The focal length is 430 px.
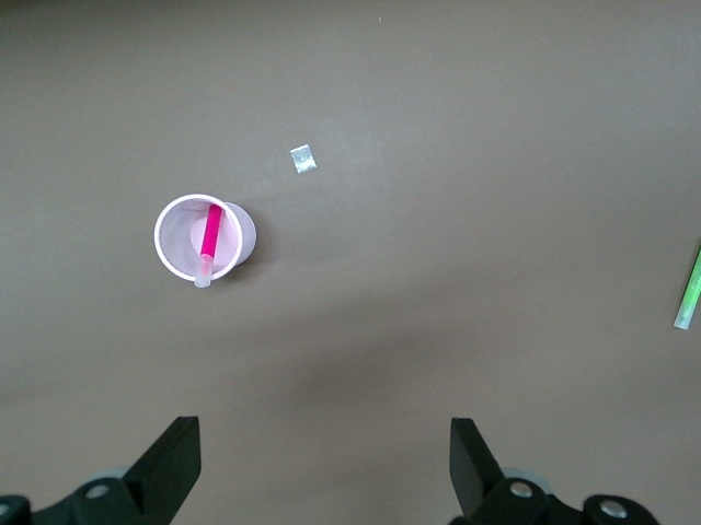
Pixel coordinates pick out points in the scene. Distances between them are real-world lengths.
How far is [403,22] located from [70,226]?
47.7 centimetres

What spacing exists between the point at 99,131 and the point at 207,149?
13.1 cm

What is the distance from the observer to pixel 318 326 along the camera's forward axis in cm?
54.5

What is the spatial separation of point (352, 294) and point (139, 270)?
10.54 inches

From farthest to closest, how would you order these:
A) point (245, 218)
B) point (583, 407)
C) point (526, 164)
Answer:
point (583, 407) > point (526, 164) > point (245, 218)

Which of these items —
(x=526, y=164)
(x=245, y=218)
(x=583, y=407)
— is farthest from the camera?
(x=583, y=407)

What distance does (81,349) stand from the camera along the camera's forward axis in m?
0.54

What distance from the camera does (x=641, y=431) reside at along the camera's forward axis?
0.58 meters

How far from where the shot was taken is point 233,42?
502mm

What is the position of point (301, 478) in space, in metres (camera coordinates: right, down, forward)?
(-0.070, 0.284, 0.568)

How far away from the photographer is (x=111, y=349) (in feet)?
1.76

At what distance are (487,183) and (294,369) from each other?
0.34m

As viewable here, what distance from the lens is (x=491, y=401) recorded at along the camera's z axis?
1.857ft

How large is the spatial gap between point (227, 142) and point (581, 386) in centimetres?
56.0

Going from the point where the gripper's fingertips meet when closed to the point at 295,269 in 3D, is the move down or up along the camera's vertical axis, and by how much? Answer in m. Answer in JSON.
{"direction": "up", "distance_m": 0.059}

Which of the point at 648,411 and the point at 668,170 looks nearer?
the point at 668,170

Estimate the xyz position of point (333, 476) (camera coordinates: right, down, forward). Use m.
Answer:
(-0.027, 0.282, 0.569)

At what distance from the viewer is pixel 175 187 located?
0.52m

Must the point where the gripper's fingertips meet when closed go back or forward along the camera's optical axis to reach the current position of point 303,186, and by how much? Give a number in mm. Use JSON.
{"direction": "forward", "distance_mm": 361}

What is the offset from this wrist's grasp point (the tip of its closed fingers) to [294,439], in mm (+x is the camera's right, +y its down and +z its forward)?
(-69, 166, 396)

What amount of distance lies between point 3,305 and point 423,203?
21.23 inches

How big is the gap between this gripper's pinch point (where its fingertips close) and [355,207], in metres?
0.39

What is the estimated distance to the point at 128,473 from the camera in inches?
4.46

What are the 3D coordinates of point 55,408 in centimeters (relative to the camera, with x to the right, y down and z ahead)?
(-38.5, 18.3, 54.3)

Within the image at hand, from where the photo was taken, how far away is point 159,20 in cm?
49.6

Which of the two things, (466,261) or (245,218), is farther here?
(466,261)
